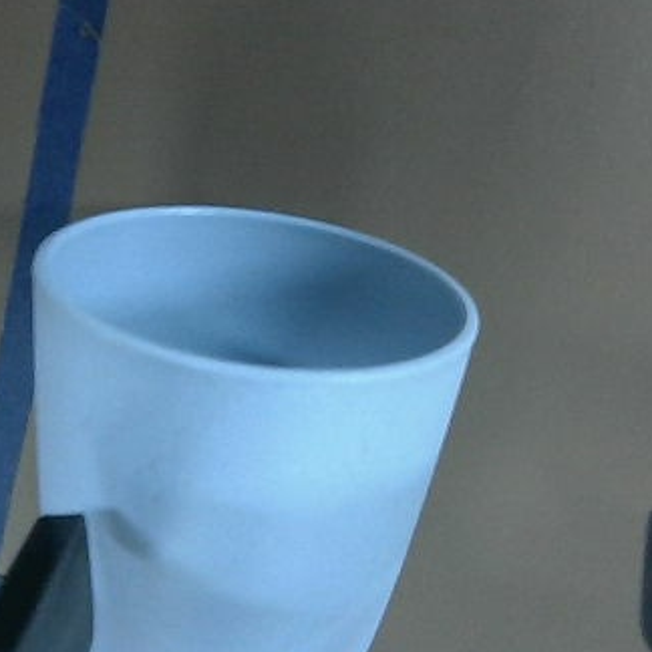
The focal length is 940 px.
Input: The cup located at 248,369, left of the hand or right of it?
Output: Going by the photo, left.
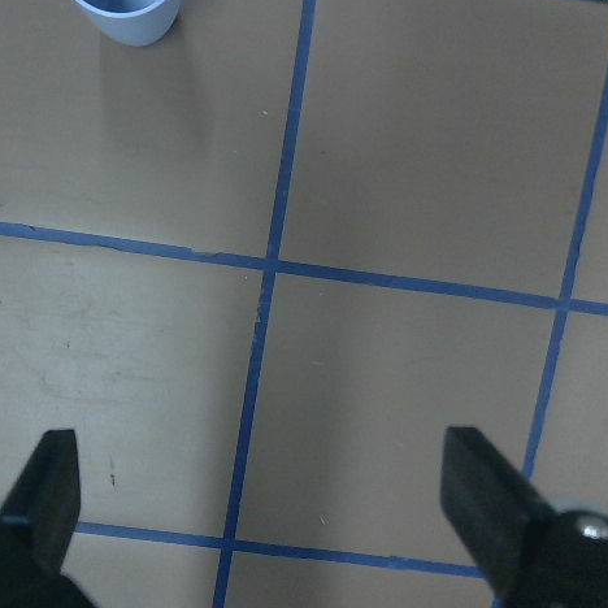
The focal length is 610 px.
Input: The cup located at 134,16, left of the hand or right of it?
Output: Going by the photo, left.
